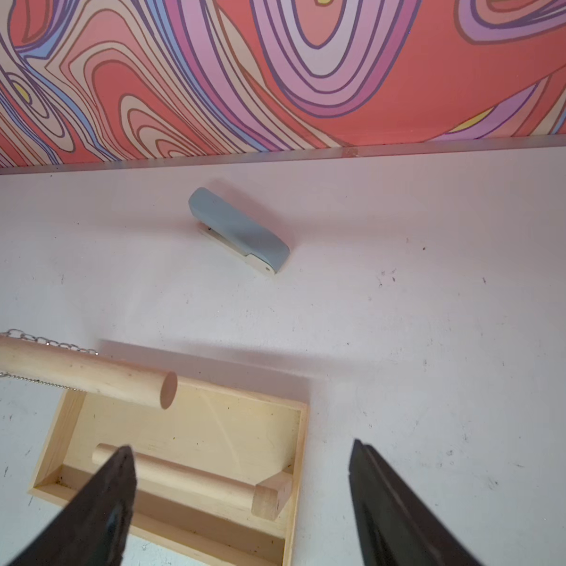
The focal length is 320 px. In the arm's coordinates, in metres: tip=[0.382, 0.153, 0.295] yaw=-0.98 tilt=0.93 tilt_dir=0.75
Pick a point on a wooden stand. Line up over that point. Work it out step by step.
Wooden stand: pixel (220, 449)
Spot straight below the gripper: (300, 451)
Offset right in the picture ≈ -0.095 m
Offset up in the picture ≈ 0.001 m
Picture right, in the arm's axes = (cos(yaw), sin(yaw)) = (cos(-0.98), sin(-0.98)) = (0.557, -0.830)
Picture up, in the arm's axes = (-sin(yaw), cos(yaw)) = (0.830, 0.557)
Move = offset right * picture right + offset up * picture up = -0.095 * (0.557, -0.830) + 0.001 * (0.830, 0.557) = (-0.052, 0.079) m
Goal = tip + move = (0.382, 0.153) + (-0.052, 0.079) = (0.330, 0.232) m
Length of the move = sqrt((-0.052)^2 + 0.079^2) = 0.095 m
Lined up to begin with (within 0.02 m)? 0.095 >= 0.02, so no
